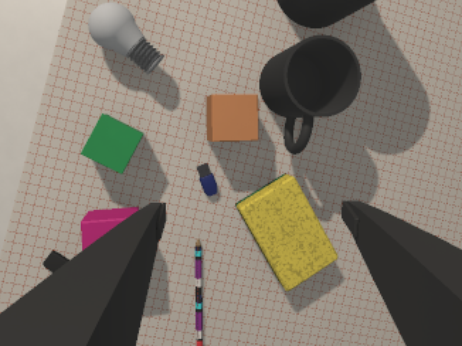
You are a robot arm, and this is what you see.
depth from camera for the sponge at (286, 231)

410mm.

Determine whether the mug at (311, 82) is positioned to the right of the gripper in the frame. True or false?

True.

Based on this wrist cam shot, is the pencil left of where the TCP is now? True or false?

True.

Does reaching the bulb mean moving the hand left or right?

Left.

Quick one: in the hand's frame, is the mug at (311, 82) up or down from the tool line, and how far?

Up by 16mm.

